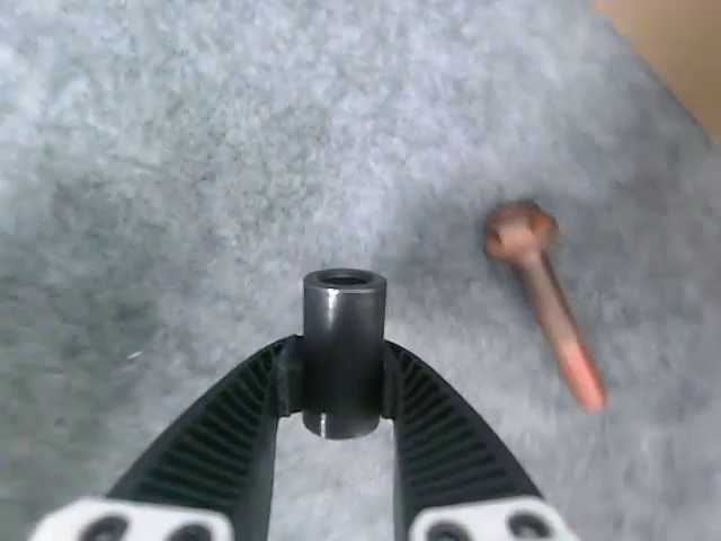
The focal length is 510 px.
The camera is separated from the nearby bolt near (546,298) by 6 inches.
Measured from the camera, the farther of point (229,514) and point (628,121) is point (628,121).
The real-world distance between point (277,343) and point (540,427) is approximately 4 inches.
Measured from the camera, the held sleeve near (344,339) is 5 inches away.
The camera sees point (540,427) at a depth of 7 inches.
